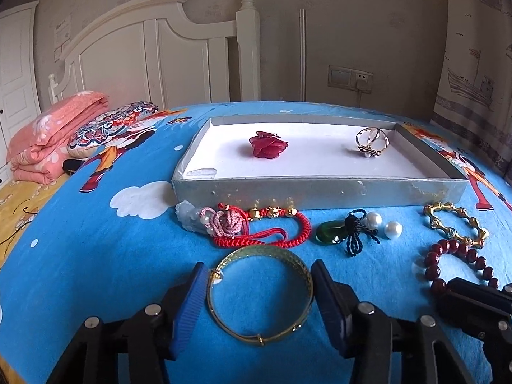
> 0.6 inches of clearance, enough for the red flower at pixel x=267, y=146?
No.
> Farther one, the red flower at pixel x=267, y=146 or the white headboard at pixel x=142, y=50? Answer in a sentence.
Given the red flower at pixel x=267, y=146 and the white headboard at pixel x=142, y=50, the farther one from the lens is the white headboard.
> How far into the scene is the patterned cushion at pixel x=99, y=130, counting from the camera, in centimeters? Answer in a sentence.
The depth of the patterned cushion at pixel x=99, y=130 is 53.0 centimeters.
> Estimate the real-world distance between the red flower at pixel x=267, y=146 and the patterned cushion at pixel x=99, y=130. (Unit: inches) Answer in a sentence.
In the real scene, the red flower at pixel x=267, y=146 and the patterned cushion at pixel x=99, y=130 are separated by 24.5 inches, point to point.
